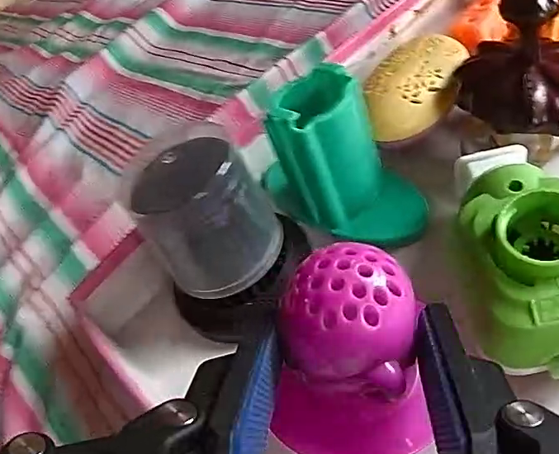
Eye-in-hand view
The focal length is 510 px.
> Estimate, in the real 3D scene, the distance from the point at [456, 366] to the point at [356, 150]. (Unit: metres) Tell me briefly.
Roughly 0.103 m in a straight line.
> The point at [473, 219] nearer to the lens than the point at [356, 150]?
Yes.
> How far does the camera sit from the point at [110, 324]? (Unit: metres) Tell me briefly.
Close to 0.203 m.
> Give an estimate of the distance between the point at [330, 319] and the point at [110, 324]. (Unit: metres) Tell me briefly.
Roughly 0.129 m in a straight line.
